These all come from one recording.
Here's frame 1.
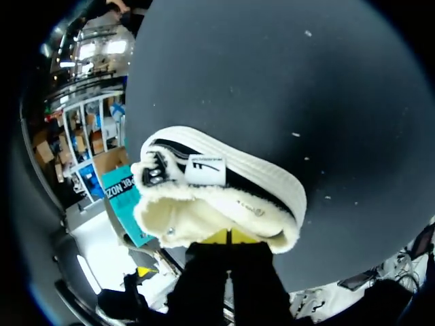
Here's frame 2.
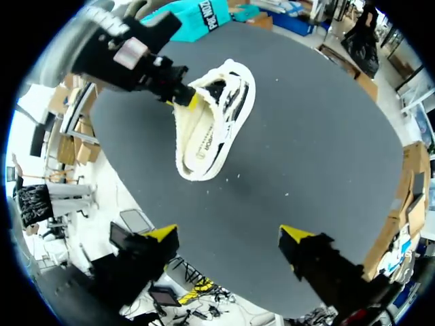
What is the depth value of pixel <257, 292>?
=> 9.2 inches.
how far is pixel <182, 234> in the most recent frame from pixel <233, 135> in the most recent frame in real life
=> 8.9 inches.
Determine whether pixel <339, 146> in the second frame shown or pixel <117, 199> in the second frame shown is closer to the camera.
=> Pixel <339, 146> in the second frame shown.
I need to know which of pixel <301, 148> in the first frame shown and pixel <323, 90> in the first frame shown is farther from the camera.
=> Pixel <301, 148> in the first frame shown.
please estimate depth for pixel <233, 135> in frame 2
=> 10.1 inches.
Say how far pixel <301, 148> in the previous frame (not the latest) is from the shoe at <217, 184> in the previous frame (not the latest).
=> 3.1 inches.
